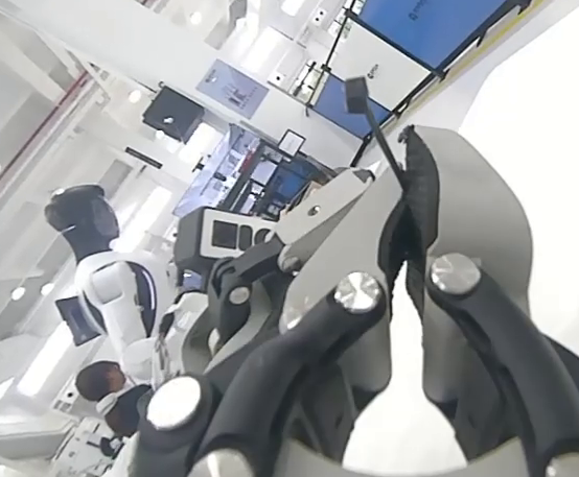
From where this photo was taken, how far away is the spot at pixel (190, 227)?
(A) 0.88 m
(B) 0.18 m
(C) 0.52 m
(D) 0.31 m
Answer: (D)
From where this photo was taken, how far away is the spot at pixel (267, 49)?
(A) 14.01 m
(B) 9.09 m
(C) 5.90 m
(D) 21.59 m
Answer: (C)
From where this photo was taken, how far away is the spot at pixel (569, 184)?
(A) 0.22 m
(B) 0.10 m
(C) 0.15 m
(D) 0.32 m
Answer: (D)
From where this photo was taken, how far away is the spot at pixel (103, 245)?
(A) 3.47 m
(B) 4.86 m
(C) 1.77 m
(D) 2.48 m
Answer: (C)
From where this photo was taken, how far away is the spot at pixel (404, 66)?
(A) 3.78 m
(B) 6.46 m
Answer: (A)
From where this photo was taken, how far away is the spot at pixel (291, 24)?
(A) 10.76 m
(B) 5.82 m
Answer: (B)
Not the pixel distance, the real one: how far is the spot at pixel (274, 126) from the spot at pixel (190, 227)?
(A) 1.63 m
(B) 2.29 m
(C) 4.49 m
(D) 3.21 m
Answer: (C)
